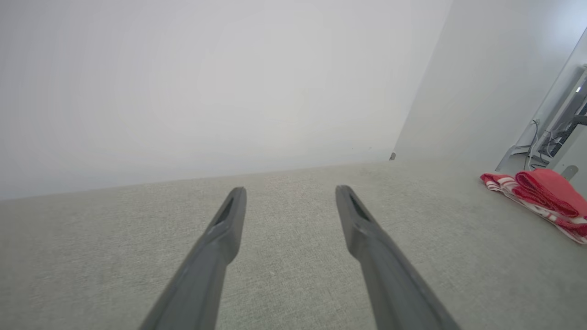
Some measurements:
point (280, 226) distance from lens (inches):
10.4
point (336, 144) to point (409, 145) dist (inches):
12.6
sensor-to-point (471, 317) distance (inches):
7.6
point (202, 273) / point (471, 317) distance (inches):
9.9
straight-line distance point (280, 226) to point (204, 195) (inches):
4.5
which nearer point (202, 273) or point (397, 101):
point (202, 273)
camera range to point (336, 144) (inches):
25.0
